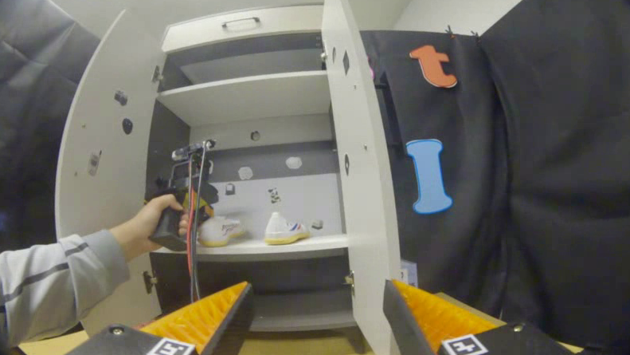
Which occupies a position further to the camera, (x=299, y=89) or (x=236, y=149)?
(x=236, y=149)

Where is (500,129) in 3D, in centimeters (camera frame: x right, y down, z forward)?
(83.5, -24.7, 91.1)

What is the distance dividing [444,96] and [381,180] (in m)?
0.931

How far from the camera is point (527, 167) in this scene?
785 mm

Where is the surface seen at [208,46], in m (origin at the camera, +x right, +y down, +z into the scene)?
(-0.317, -0.440, 0.618)

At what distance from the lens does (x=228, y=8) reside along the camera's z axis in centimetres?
168.9

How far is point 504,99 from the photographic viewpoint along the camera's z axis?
0.891 meters

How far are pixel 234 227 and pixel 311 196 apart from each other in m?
0.310

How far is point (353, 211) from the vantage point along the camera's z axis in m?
0.421

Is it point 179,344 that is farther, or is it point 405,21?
point 405,21

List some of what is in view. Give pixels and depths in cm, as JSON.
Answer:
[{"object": "shoe cabinet", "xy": [252, 102], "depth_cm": 72.9}]

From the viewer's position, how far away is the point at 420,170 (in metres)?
0.909

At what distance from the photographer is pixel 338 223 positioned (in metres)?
0.785

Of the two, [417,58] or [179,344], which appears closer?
[179,344]

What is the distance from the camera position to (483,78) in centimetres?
93.6

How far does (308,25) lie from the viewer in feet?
2.023

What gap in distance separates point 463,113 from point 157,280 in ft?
4.118

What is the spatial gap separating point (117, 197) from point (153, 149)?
21.4 cm
